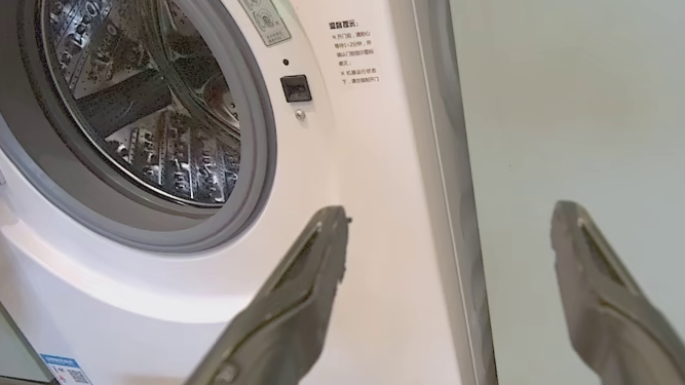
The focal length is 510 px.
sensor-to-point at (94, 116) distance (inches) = 27.3
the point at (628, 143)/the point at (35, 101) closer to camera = point at (628, 143)
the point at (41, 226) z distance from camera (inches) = 25.3
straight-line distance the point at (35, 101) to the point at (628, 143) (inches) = 23.5
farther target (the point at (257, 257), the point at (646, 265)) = point at (257, 257)
